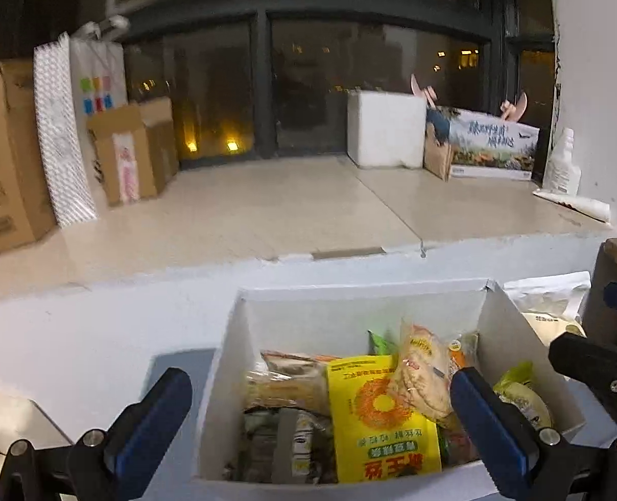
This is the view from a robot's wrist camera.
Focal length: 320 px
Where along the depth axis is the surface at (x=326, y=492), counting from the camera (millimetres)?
143 millimetres
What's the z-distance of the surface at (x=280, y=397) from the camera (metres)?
0.289 metres
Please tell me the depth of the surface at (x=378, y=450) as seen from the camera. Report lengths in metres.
0.193 metres
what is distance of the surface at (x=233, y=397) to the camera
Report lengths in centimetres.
25.1 centimetres
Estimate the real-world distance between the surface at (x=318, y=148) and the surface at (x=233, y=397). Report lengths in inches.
29.1 inches
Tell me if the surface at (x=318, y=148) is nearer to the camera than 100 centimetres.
yes
